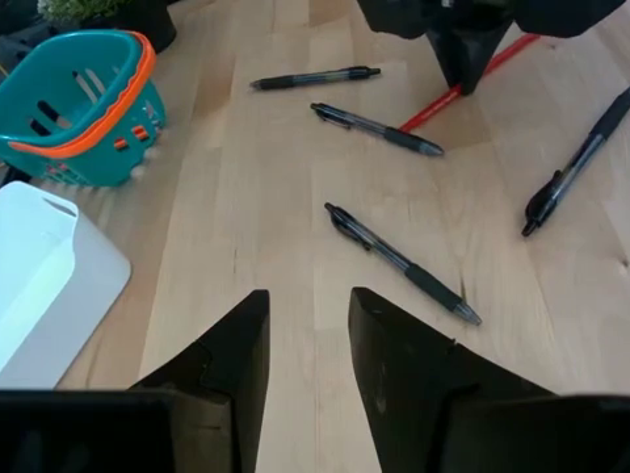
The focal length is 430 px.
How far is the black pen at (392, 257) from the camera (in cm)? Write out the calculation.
Real span ≈ 13.6 cm
Edge pixels: (325, 208), (479, 322)
Span in the image = √((479 - 325)² + (322 - 208)²) = 192 px
Distance = focal length · real span / span in the image = 430 · 13.6 / 192 = 30.5 cm
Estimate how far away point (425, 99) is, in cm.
36.4
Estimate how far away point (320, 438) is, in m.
0.253
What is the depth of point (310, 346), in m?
0.286
